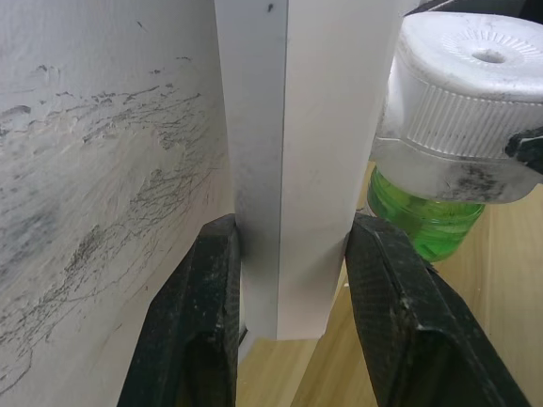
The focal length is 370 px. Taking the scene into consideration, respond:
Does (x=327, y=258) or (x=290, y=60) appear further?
(x=327, y=258)

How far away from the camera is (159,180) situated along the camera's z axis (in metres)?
0.100

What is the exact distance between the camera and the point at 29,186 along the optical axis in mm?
72

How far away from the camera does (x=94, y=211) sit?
8.8 cm

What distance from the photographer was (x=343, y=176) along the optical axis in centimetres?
7.5

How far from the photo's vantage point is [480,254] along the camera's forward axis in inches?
15.73

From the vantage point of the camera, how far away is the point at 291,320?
4.19 inches

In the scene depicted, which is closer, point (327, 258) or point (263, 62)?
point (263, 62)

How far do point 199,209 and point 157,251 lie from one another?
0.069 ft

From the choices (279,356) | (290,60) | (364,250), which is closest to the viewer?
(290,60)

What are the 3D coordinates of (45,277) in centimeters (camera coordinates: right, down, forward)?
(-5.4, 1.8, 8.7)

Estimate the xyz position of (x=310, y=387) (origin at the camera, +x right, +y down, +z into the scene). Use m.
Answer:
(0.029, 0.141, 0.287)

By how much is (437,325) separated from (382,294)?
0.011 m

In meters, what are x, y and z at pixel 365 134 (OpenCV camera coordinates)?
(0.018, -0.013, 0.071)

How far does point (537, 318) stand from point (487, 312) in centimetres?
4.7

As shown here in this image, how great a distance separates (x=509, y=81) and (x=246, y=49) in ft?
0.218

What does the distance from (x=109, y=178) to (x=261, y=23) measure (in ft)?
0.168

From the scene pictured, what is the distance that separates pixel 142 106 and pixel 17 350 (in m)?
0.071

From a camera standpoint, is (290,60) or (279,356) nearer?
(290,60)

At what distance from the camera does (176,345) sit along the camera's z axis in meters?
0.059

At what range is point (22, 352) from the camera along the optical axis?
9.6 cm

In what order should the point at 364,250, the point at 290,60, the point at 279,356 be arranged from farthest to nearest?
1. the point at 279,356
2. the point at 364,250
3. the point at 290,60

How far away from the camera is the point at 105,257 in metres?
0.099
